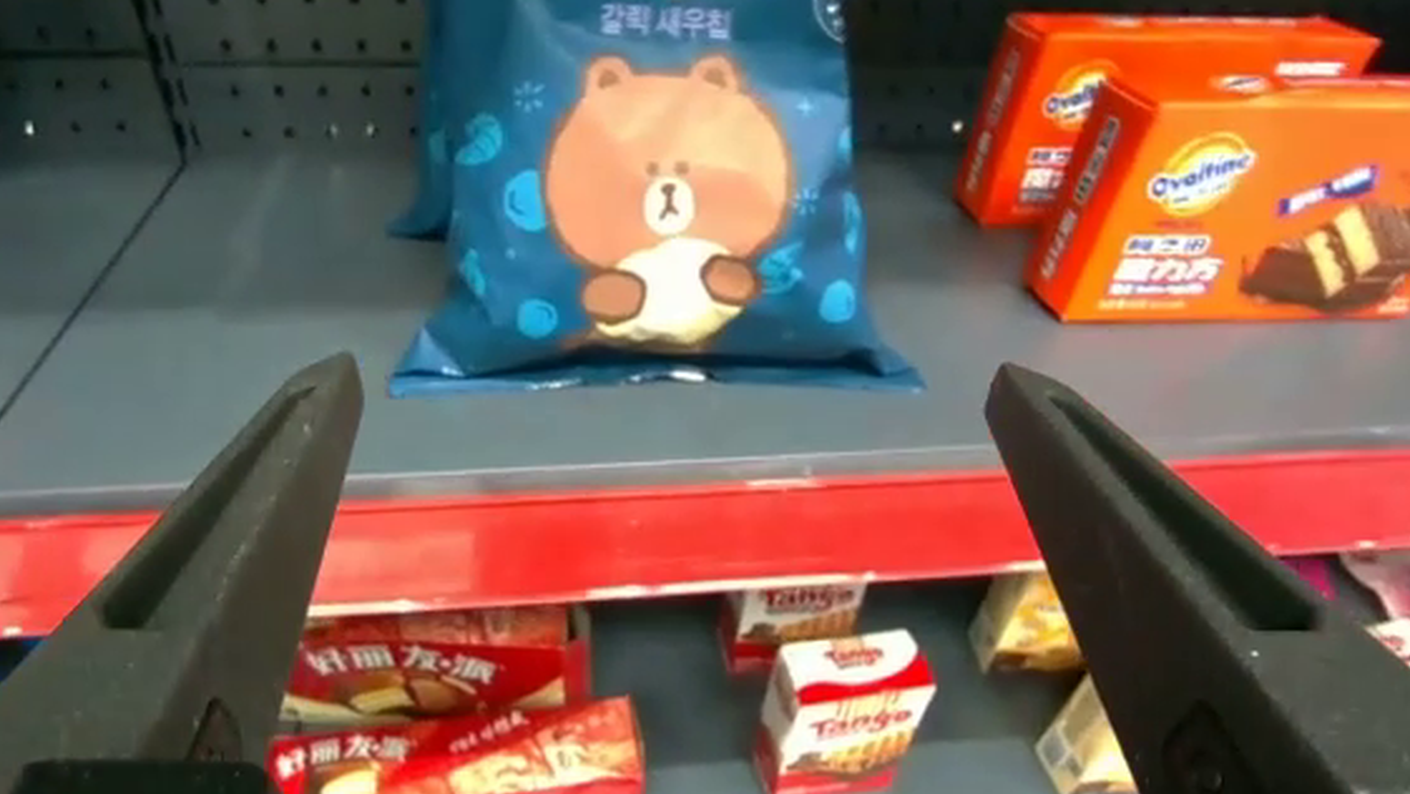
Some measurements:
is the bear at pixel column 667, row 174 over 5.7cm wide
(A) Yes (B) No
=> A
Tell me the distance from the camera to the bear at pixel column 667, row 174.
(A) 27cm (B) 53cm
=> A
